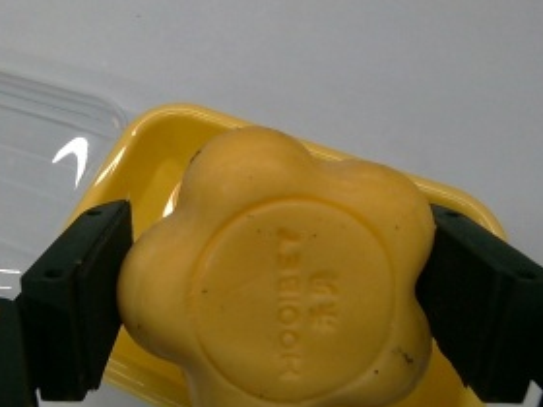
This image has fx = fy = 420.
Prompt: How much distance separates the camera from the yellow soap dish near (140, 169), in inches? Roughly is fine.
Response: 6

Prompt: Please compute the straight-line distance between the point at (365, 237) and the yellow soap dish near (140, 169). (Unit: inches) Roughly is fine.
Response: 4

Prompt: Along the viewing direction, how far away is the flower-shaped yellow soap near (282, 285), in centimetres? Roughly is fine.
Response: 7

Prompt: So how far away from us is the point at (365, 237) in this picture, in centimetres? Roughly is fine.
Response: 7

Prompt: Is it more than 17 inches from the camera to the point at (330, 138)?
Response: No.

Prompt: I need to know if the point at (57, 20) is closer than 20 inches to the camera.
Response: Yes.

